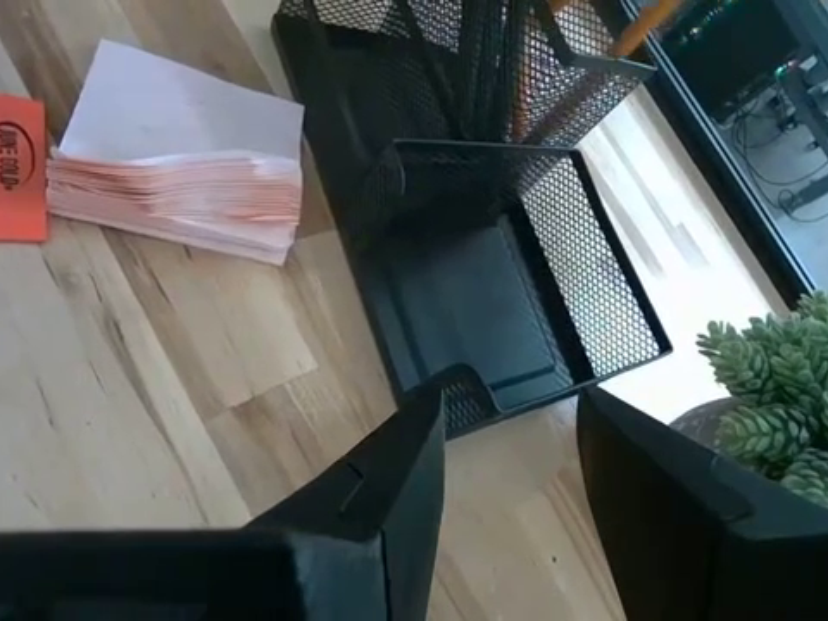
Prompt: Is moving up or moving down in the wrist cam view what aims the gripper at the small orange slip at <4, 214>? Use a full sentence.
Response: For the jaws to point directly at the small orange slip at <4, 214>, the camera frame direction is up.

Prompt: Quick one: fingertip distance to the black organizer at <508, 304> (cm)? Reply in plain English.
Response: Straight-line range from the fingertips to the black organizer at <508, 304>: 15.6cm.

Prompt: Is the small orange slip at <4, 214> left or right of the gripper, and by how much (cm)? Use a full sentence.
Response: The side-to-side move that centers the gripper on the small orange slip at <4, 214> is 14.4cm to the left.

Prompt: How far must you still advance to be level with the small orange slip at <4, 214> (cm)? Use a full sentence.
Response: Ignoring sideways offset, the small orange slip at <4, 214> is ahead of the fingertips along the approach axis by 6.3cm.

